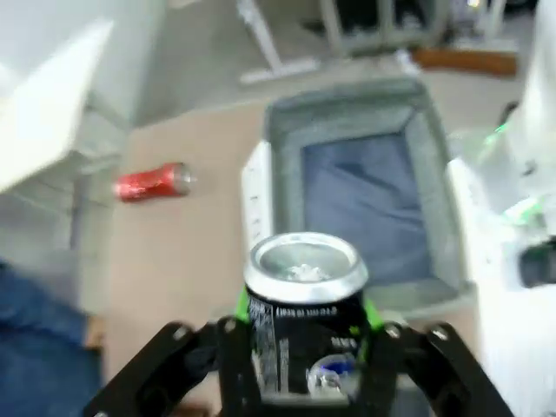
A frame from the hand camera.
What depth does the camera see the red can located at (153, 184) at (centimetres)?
49.0
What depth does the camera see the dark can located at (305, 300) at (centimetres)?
11.5
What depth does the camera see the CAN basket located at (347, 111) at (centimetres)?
42.3
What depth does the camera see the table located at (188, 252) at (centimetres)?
47.8
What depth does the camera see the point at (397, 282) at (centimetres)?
37.6
